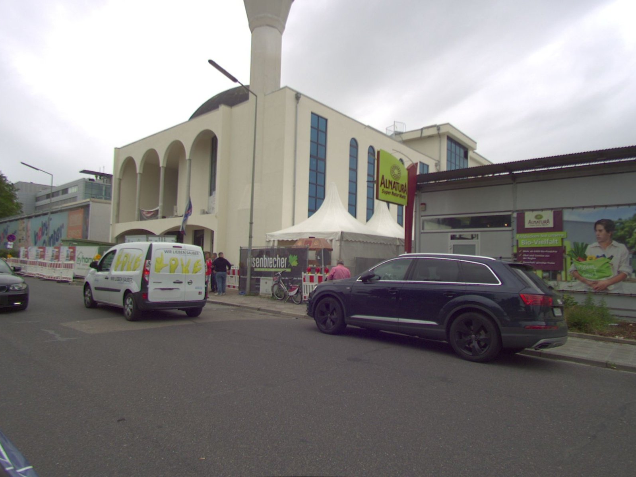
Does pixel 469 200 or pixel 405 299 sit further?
pixel 469 200

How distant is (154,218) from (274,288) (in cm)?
2254

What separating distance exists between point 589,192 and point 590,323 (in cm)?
598

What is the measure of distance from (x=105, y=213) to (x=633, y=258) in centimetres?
4495

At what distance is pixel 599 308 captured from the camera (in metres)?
10.6

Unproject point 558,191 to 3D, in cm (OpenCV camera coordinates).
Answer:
(829, -157, 1395)

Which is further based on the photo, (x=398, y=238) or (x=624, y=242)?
(x=398, y=238)

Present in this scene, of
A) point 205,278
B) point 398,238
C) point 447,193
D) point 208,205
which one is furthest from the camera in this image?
point 208,205

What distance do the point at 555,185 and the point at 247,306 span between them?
11330mm

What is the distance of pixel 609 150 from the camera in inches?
512

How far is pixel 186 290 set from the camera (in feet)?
28.1

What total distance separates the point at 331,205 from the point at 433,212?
6012mm

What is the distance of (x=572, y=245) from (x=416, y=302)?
31.3 ft

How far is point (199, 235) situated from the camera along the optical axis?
34.2 metres

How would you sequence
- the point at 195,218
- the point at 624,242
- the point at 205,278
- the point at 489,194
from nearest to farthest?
the point at 205,278 < the point at 624,242 < the point at 489,194 < the point at 195,218

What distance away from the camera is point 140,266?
336 inches

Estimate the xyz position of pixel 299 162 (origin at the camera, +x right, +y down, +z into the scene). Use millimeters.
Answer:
(-1191, -4664, 24896)

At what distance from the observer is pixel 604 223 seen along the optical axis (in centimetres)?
1300

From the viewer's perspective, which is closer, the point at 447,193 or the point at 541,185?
the point at 541,185

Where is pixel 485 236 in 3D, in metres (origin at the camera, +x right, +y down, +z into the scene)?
(6.43, -0.07, 15.41)

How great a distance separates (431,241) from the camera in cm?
1680

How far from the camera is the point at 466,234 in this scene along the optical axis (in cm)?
1592

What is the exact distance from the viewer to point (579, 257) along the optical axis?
13418 mm
